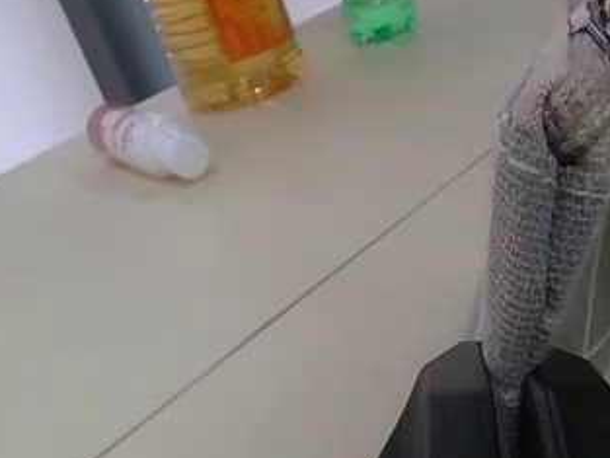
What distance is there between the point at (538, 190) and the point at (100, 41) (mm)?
It comes to 817 millimetres.

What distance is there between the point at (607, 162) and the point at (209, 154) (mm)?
It comes to 424 millimetres.

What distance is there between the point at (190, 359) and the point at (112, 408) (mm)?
It comes to 34 millimetres.

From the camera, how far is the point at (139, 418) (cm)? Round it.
About 29 centimetres.

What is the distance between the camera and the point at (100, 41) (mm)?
Maybe 836 millimetres.

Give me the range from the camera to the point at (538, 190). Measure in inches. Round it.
The camera is 3 inches from the point at (538, 190).

